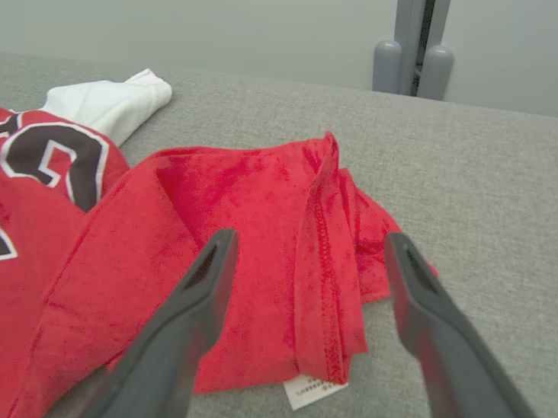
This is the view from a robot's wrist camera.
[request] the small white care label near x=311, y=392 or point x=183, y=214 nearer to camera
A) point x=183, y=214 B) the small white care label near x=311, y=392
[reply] B)
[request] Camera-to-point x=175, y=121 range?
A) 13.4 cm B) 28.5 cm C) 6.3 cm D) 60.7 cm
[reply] B)
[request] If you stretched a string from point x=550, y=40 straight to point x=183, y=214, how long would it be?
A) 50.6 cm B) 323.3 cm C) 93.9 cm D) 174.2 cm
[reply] A)
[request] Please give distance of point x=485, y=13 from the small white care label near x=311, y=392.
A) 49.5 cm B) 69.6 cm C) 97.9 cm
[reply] A)
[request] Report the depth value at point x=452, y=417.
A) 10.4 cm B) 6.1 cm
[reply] B)
